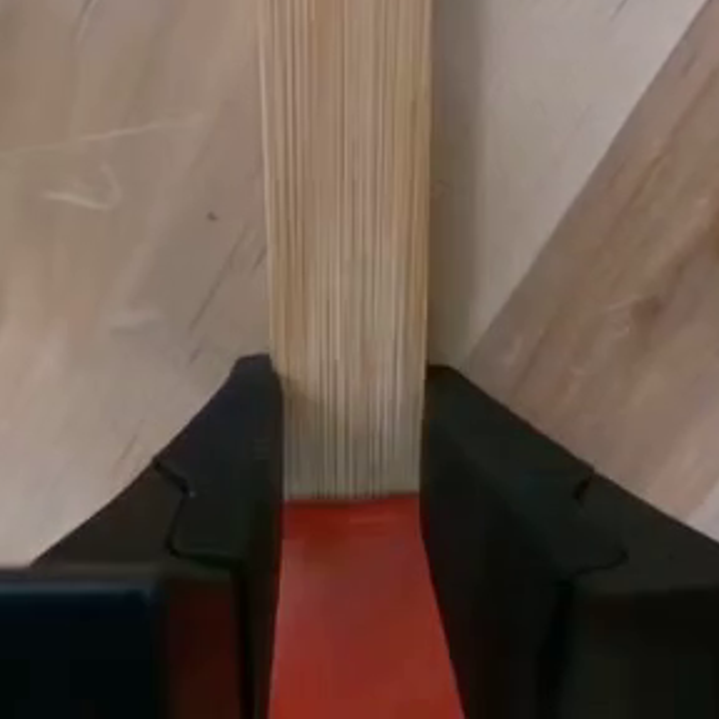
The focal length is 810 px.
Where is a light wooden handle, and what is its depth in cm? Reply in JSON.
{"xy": [345, 146], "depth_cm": 8.0}
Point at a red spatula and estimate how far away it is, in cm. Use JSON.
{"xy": [345, 595], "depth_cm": 9.8}
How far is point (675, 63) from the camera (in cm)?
7.9
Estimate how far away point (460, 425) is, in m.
0.09
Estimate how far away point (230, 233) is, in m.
0.08
